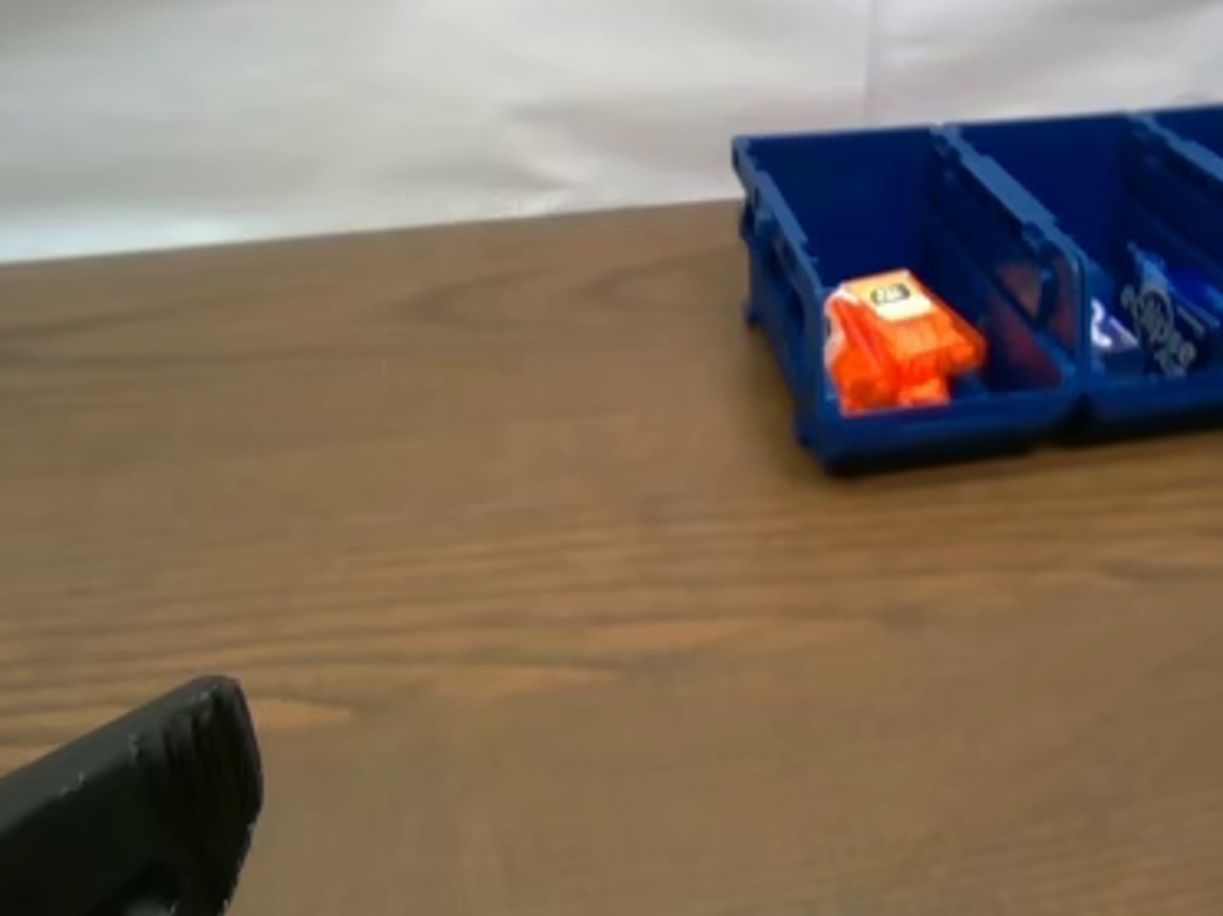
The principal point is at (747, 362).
What is the camera-relative position of the orange candy, in mm, with the axes x right, y forward, z up?
[57, 408, 6]
Using the camera axes x right, y forward, z up, what are the x, y, z coordinates of the blue pack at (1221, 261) in mm?
[201, 452, 43]
